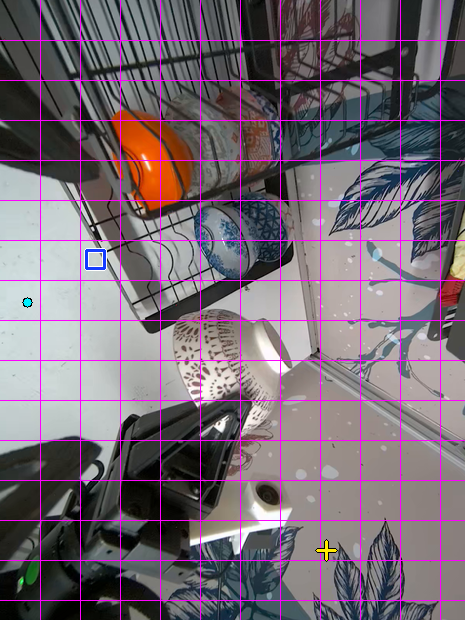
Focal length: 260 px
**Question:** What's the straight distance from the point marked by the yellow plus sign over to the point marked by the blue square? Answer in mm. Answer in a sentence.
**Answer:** Measured in 3D, the distance from the point marked by the yellow plus sign to the point marked by the blue square is 653mm.

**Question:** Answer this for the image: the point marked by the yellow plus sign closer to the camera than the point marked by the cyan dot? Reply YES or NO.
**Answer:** NO.

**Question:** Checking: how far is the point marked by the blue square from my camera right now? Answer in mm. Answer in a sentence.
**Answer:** Measured from the camera, the point marked by the blue square is 386mm away.

